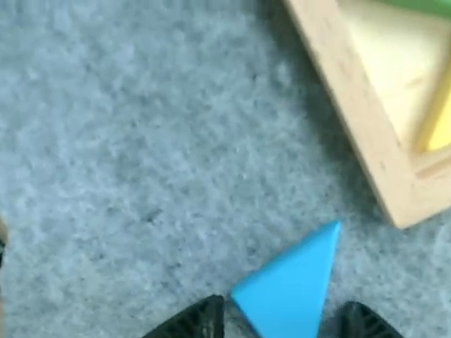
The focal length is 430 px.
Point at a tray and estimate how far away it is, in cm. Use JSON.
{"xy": [369, 124], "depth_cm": 10.0}
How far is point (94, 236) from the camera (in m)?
0.12
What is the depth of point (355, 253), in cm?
11.4
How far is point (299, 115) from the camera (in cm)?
10.8
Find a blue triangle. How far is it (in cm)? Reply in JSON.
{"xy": [290, 298], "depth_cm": 11.1}
